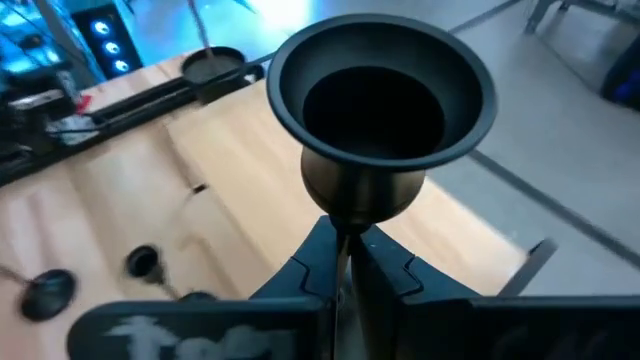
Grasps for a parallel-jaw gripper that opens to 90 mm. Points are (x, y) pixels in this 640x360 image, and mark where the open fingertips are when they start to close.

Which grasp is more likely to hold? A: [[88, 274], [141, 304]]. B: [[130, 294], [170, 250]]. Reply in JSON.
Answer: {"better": "B", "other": "slips"}

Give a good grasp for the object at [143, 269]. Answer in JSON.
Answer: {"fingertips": [[130, 293], [176, 253]]}

